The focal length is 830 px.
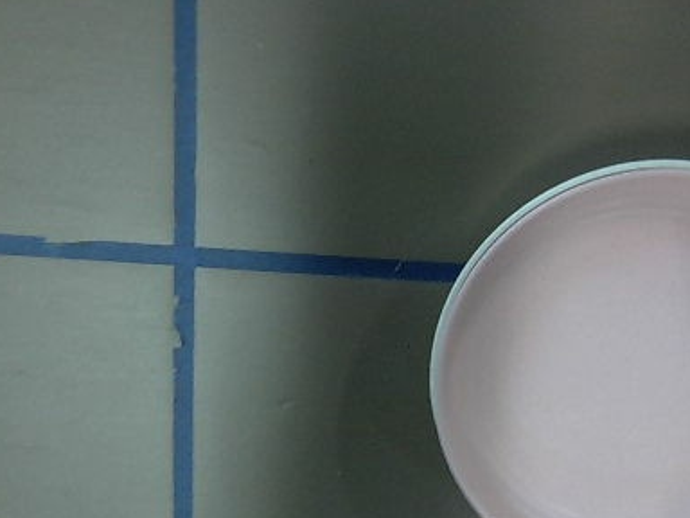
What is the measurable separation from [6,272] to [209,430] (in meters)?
0.124

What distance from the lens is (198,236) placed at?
39.5 cm

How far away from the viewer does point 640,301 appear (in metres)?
0.396

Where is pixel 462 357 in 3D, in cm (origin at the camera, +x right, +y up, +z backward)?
(5.6, -4.7, -39.6)

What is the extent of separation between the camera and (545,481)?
1.364ft

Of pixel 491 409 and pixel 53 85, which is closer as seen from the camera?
pixel 53 85

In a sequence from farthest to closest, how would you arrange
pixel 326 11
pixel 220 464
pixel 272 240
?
pixel 220 464, pixel 272 240, pixel 326 11

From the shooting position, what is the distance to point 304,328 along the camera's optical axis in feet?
1.334

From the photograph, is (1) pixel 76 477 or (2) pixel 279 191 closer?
(2) pixel 279 191

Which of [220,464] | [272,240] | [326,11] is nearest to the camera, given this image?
[326,11]

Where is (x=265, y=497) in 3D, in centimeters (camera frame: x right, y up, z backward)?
(-4.2, -12.4, -42.8)

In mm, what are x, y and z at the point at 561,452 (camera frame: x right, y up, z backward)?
(109, -97, -414)

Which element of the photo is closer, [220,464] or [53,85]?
[53,85]

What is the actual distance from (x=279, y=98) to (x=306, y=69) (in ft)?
0.058

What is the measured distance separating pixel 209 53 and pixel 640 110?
19.6 cm

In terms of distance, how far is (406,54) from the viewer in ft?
1.234

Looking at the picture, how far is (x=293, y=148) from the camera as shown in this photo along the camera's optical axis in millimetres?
386

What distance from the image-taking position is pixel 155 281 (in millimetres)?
399

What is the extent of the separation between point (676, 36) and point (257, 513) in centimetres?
30.7

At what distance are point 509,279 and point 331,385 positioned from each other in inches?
4.04

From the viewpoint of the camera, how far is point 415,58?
0.376 metres

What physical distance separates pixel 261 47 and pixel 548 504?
262 millimetres

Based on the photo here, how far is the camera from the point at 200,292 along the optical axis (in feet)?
1.317
